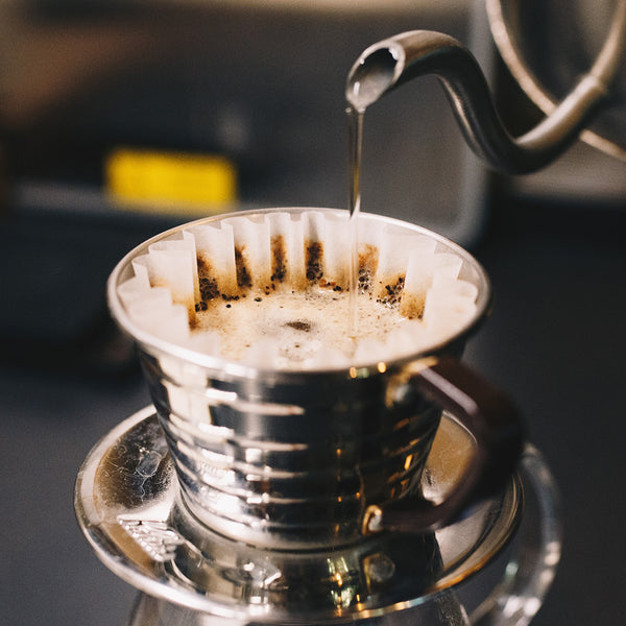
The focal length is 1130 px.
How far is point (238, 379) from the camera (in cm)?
25.5
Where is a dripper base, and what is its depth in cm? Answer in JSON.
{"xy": [269, 576], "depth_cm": 29.0}
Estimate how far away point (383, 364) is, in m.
0.255
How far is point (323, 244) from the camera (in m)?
0.348
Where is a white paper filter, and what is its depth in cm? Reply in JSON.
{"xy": [296, 289], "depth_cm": 35.5}
